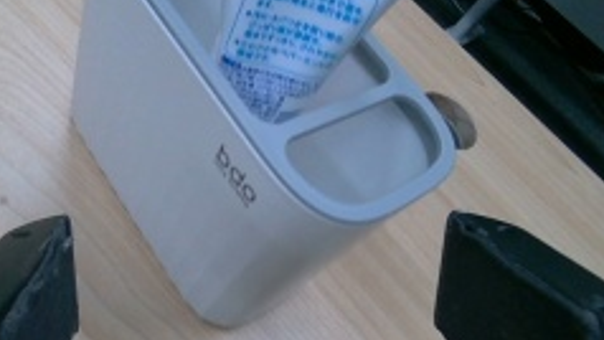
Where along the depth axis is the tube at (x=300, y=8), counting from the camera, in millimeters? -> around 179 millimeters
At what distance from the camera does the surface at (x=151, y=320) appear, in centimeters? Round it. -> around 23 centimeters
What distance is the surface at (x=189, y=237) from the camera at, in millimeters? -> around 214 millimeters
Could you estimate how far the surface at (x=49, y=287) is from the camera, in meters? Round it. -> around 0.08 meters
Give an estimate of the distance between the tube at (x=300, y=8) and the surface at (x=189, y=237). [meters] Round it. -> around 0.10 meters
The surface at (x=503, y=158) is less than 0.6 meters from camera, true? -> yes
